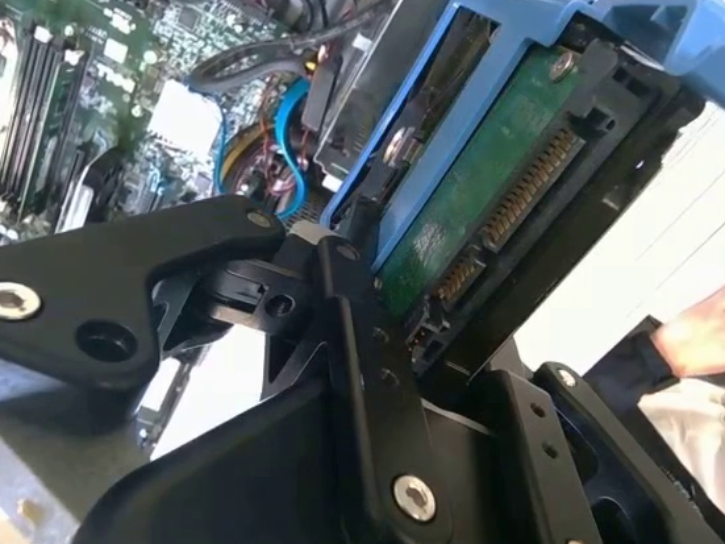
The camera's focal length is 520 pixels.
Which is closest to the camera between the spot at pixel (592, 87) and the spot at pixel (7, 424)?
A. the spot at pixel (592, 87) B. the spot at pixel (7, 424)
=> B
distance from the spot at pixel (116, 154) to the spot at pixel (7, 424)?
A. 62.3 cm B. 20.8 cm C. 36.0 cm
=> C
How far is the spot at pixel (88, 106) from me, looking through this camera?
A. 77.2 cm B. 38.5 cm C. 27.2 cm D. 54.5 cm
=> B
